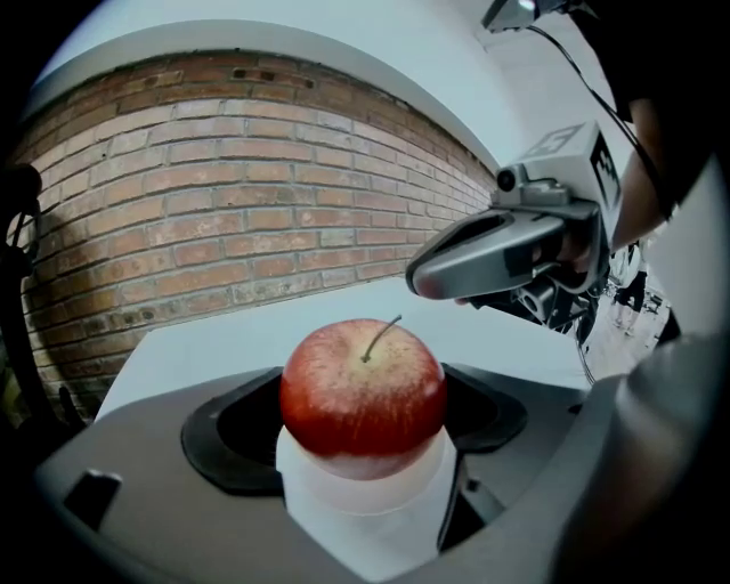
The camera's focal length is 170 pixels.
Is the spot at pixel (375,430) at less than 4.5 cm from the camera?
(A) Yes
(B) No
Answer:
(B)
What's the camera depth reading for the spot at pixel (439,337)?
(A) 31.3 cm
(B) 62.2 cm
Answer:
(A)
Please determine whether the spot at pixel (234,350) is closer to the camera than the spot at pixel (253,180).
(A) Yes
(B) No
Answer:
(A)
Depth estimate for the spot at pixel (292,146), please.
(A) 34.6 cm
(B) 20.1 cm
Answer:
(A)
